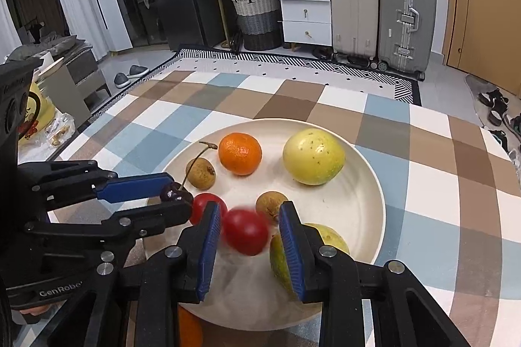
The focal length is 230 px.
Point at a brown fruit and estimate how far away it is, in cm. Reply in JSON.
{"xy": [201, 176], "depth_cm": 22.0}
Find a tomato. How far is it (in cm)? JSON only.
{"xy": [245, 230], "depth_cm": 16.2}
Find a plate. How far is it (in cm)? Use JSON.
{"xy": [245, 297], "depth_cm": 15.4}
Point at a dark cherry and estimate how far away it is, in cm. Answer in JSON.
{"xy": [170, 193], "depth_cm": 15.7}
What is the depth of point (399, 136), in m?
0.252
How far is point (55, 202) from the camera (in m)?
0.112
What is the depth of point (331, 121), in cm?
29.1
